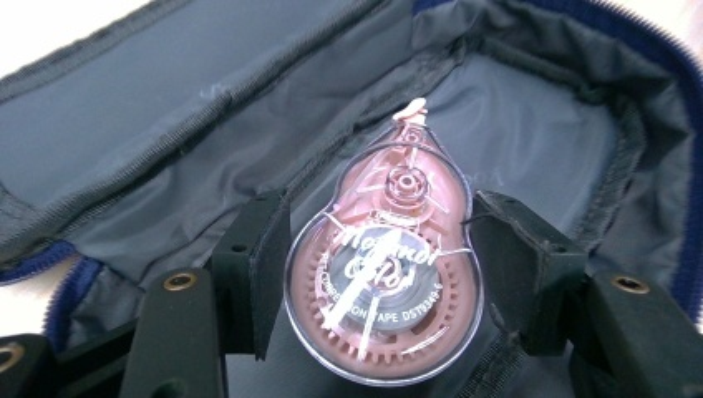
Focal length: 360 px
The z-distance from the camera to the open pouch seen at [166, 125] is 0.115 m.
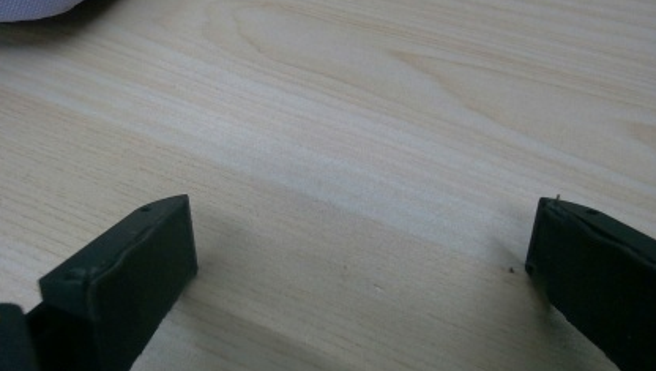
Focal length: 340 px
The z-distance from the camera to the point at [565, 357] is 0.089 m.
